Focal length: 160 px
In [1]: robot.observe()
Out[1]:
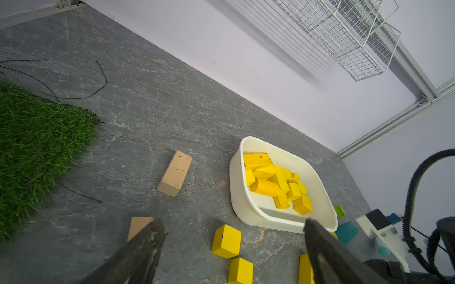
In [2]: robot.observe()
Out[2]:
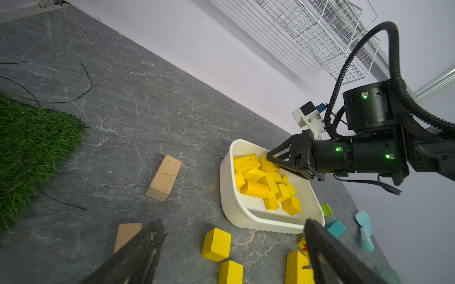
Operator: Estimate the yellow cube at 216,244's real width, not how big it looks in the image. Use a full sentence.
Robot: From the image, the width of the yellow cube at 216,244 is estimated at 0.039 m.
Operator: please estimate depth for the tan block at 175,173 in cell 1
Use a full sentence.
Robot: The estimated depth of the tan block at 175,173 in cell 1 from the camera is 0.241 m.
